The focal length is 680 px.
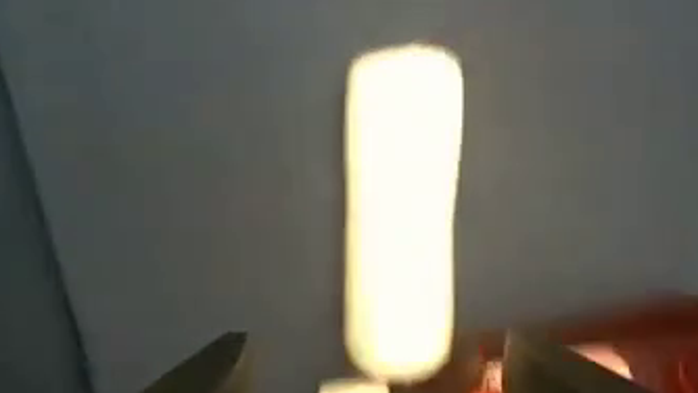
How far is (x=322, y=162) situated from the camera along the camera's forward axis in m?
0.181

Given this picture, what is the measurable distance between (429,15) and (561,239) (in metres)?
0.070

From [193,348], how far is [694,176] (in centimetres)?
14.5

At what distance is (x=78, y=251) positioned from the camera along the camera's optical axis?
0.180 m

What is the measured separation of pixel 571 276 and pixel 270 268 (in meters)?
0.083

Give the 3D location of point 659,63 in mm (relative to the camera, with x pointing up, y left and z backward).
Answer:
(35, -82, -186)

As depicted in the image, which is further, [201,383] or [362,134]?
[362,134]

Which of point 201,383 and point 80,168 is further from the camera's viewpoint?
point 80,168

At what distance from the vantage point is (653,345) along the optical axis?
0.171m

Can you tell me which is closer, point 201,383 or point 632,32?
point 201,383

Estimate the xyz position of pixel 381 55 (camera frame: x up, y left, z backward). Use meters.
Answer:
(0.036, -0.008, -0.179)

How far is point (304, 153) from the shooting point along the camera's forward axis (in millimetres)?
180

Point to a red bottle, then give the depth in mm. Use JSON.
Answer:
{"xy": [690, 356], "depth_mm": 169}

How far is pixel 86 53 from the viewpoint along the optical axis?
17.5cm

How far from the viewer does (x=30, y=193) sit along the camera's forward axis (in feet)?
0.582

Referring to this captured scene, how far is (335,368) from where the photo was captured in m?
0.185

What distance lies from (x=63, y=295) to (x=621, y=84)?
161 millimetres

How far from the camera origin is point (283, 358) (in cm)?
18.5
